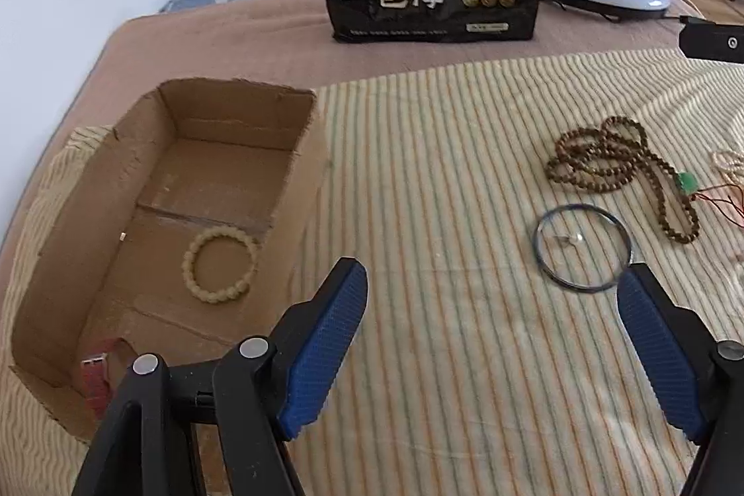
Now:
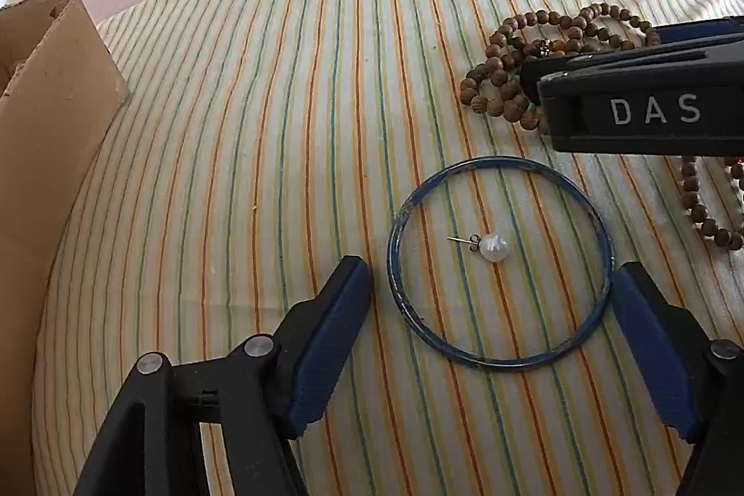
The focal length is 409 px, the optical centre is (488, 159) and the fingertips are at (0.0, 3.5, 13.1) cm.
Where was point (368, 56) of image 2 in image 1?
[493, 149]
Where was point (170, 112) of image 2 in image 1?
[375, 174]
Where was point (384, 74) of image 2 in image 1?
[505, 160]
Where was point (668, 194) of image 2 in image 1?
[651, 217]
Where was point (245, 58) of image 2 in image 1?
[416, 144]
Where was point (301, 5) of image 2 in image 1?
[441, 113]
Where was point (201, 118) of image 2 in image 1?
[402, 179]
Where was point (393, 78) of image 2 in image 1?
[511, 163]
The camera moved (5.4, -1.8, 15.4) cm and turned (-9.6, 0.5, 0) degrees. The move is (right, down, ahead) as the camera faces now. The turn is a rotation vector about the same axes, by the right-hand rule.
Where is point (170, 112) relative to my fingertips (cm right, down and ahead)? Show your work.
In image 1: (375, 174)
Lens distortion: too large to triangulate
Depth by eye ≈ 13.9 cm
Right of the camera ≈ -14.1 cm
Down from the camera ≈ -2.1 cm
Offset = (right, down, depth) - fingertips = (-14.1, -2.1, 13.9) - (0.0, 3.5, 13.1) = (-14.1, -5.6, 0.8) cm
Would the fingertips close on that exact spot? no
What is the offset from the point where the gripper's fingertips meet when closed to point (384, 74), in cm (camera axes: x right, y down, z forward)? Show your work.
In image 1: (505, 160)
Lens distortion: small
Without the rotation = (505, 160) rotated by (9.6, -0.5, 0) degrees = (502, 91)
Disparity in x = 502 - 384 = 118 px
Pixels from centre = 502 - 488 = 14 px
Depth = (focal length * move right - pixels from centre * move ahead) / disparity = (409 * 5.4 - 14 * 15.4) / 118 = (2208.6 - 215.6) / 118 = 1993 / 118 = 16.9 cm
Right of the camera ≈ -4.5 cm
Down from the camera ≈ -3.7 cm
Offset = (right, down, depth) - fingertips = (-4.5, -3.7, 16.9) - (0.0, 3.5, 13.1) = (-4.5, -7.2, 3.8) cm
Would the fingertips close on that exact spot? no
